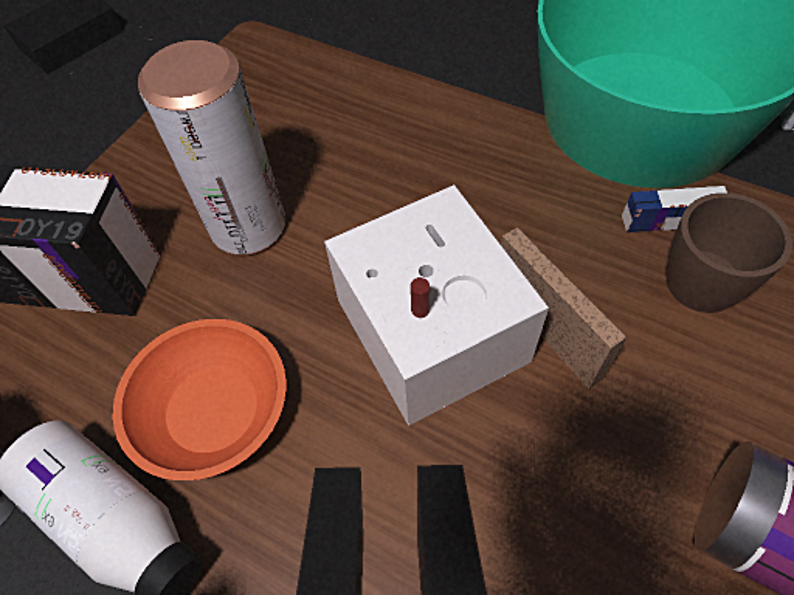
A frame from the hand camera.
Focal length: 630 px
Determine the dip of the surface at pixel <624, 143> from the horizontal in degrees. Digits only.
78
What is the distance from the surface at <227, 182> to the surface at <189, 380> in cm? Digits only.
12
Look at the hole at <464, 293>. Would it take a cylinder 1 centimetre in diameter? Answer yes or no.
Yes
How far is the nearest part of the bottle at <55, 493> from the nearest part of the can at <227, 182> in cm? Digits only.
14
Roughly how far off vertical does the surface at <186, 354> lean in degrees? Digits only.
42
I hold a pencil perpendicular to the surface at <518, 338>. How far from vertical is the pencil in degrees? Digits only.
90
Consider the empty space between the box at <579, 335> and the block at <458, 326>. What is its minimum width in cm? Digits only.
1
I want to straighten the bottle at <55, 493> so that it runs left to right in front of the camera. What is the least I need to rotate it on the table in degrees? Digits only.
36
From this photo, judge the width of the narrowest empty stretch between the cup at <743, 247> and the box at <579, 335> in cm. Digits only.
7
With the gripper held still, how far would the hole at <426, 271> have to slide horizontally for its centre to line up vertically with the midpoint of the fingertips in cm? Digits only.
16
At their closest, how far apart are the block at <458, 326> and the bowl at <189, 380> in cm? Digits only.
5
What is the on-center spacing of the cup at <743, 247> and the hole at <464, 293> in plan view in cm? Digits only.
16
